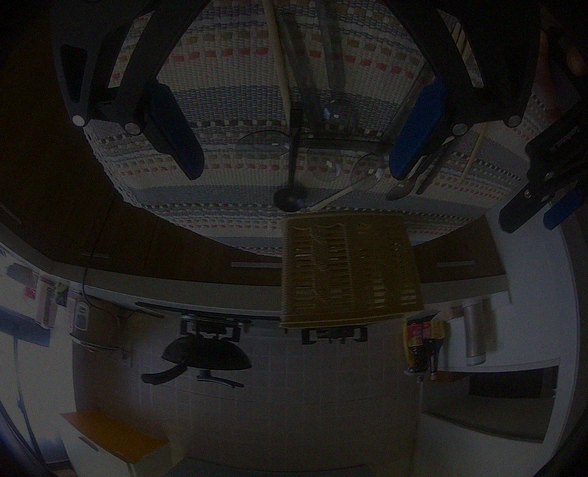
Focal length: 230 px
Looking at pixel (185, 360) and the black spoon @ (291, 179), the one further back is pixel (185, 360).
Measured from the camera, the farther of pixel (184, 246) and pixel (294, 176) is pixel (184, 246).
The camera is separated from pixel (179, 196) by 10 inches.
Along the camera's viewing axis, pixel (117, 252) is 18 inches out.
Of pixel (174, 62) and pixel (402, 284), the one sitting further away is pixel (402, 284).
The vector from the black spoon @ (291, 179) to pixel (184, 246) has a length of 14 inches.
